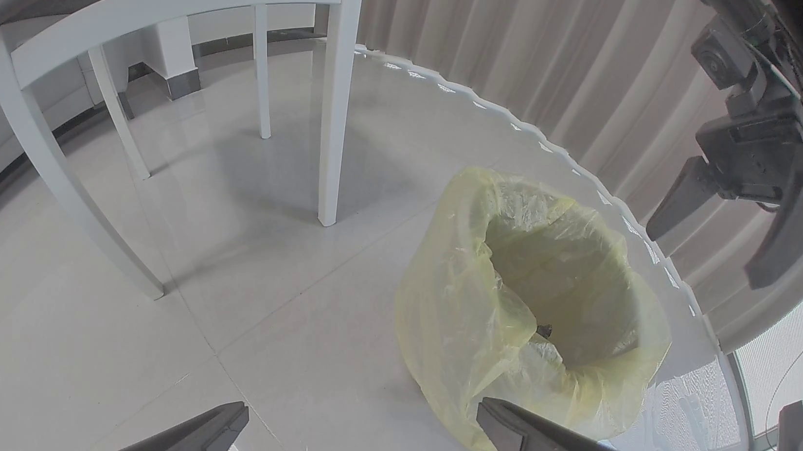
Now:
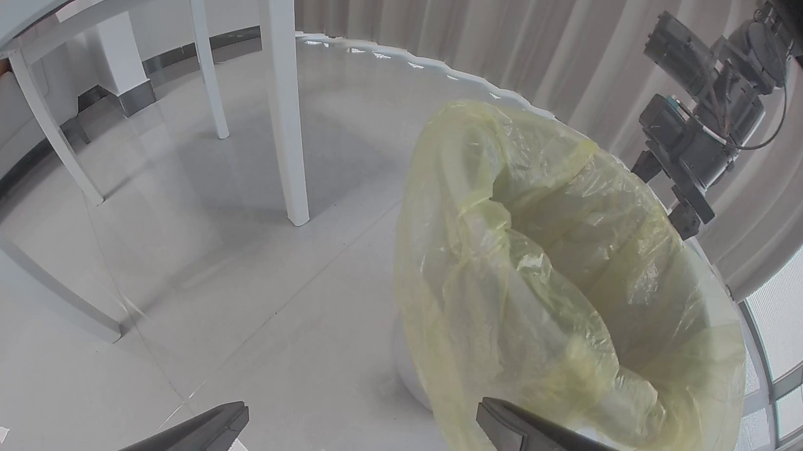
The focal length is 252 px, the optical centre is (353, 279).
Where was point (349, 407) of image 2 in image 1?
[350, 376]
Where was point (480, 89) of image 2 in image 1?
[502, 118]
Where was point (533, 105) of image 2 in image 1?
[549, 141]
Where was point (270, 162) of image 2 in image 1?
[305, 166]
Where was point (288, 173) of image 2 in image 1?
[325, 183]
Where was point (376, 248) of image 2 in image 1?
[387, 253]
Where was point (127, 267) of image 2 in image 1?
[171, 238]
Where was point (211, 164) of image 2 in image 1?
[253, 160]
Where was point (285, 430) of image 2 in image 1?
[296, 387]
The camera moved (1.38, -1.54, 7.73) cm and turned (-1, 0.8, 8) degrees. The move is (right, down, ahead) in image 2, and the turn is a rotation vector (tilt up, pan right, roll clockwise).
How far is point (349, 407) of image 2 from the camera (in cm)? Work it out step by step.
Match in image 1: (350, 376)
Lens distortion: too large to triangulate
Estimated depth ≈ 26.6 cm
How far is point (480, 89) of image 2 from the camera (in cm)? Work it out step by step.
Match in image 1: (502, 118)
Lens distortion: too large to triangulate
Estimated depth ≈ 88.8 cm
